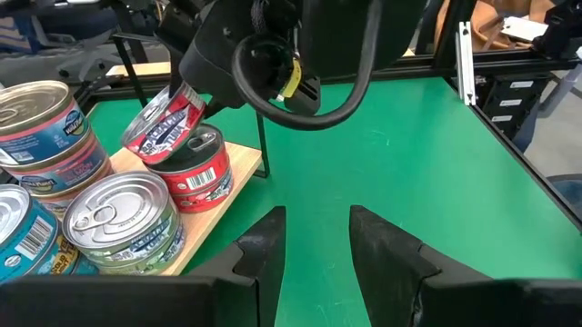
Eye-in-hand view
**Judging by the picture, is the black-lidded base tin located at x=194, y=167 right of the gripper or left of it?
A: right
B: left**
B

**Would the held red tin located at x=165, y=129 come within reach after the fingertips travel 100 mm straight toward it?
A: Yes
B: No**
B

